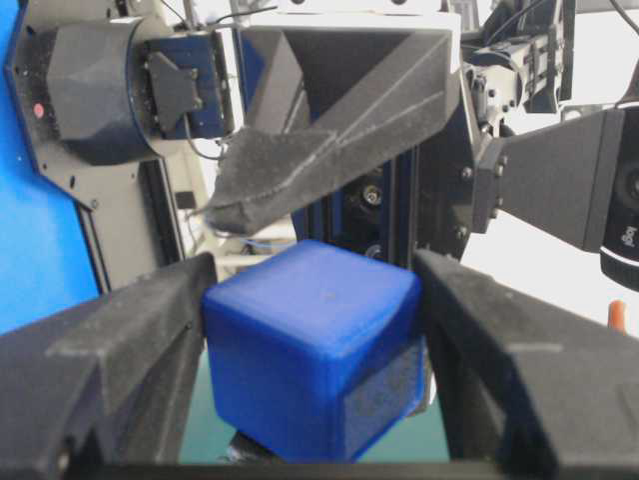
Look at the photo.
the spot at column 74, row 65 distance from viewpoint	20.5 inches.
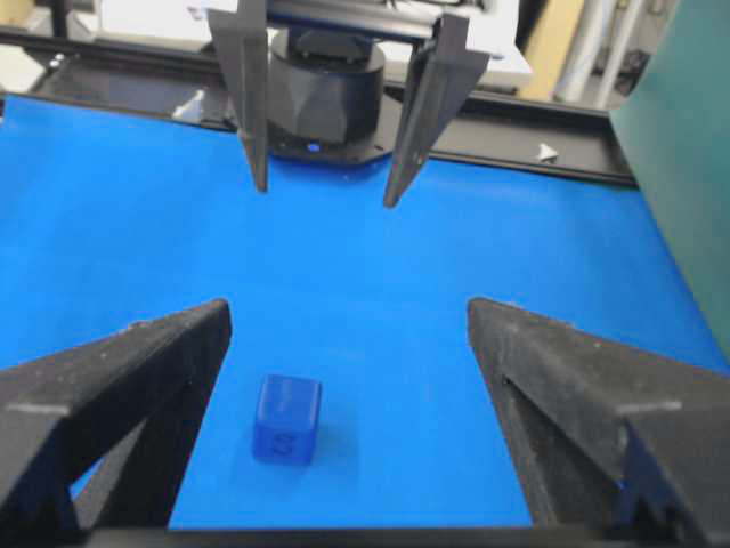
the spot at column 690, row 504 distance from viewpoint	3.1 inches.
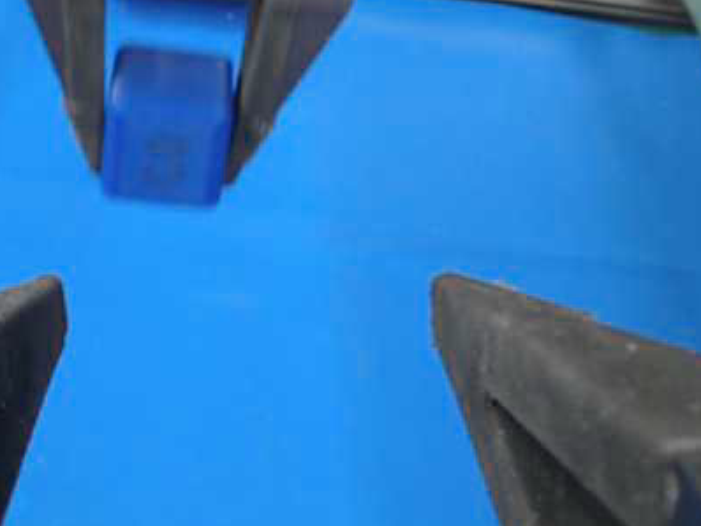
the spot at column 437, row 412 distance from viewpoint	19.7 inches.
